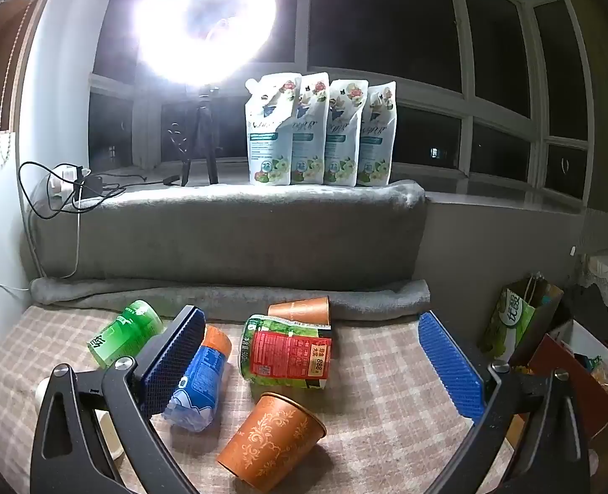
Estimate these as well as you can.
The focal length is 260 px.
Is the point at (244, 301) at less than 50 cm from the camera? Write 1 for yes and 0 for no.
1
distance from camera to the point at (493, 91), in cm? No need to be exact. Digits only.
97
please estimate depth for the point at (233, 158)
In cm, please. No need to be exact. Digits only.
108
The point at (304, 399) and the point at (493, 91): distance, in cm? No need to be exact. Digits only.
167
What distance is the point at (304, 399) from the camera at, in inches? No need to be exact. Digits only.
10
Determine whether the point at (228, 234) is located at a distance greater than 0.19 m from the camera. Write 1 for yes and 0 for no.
1
